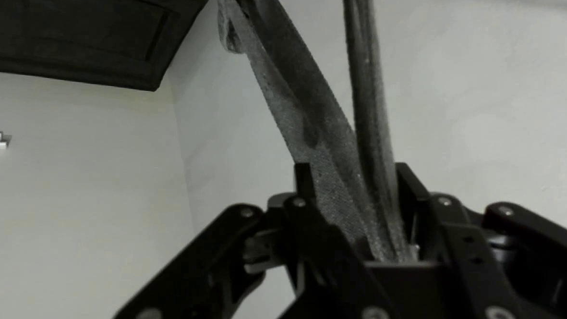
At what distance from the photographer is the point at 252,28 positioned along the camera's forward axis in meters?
0.21

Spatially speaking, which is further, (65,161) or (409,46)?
(65,161)

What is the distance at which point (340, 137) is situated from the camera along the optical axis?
0.18 metres

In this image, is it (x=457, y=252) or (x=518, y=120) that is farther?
(x=518, y=120)

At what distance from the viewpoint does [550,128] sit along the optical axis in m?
0.41

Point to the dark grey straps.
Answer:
(367, 101)

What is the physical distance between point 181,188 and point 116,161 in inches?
9.53

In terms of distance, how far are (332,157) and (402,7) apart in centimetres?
50.2

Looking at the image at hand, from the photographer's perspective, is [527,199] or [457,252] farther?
[527,199]

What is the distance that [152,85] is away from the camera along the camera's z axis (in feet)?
3.98

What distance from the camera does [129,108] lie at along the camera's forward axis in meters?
1.34

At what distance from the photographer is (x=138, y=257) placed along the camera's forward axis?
1.18 m

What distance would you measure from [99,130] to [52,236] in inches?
14.96

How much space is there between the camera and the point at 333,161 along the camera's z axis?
17.7 centimetres

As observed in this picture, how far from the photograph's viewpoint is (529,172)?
432 millimetres

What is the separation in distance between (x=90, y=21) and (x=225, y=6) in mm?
908

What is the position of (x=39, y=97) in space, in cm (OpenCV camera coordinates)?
(-81.2, -20.7, 118.7)

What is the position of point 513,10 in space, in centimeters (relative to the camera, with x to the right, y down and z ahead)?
(29.6, -19.1, 44.4)
